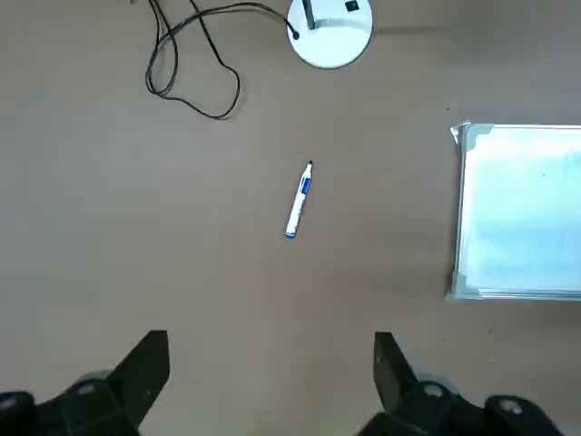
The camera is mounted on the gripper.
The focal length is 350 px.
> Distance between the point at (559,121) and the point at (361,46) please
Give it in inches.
13.8 inches
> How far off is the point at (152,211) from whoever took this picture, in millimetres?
625 millimetres
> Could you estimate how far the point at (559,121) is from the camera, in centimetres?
57.9 centimetres
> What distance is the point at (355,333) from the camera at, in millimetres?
631 millimetres
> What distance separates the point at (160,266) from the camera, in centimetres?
63.4 centimetres
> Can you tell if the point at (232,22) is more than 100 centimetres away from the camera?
No
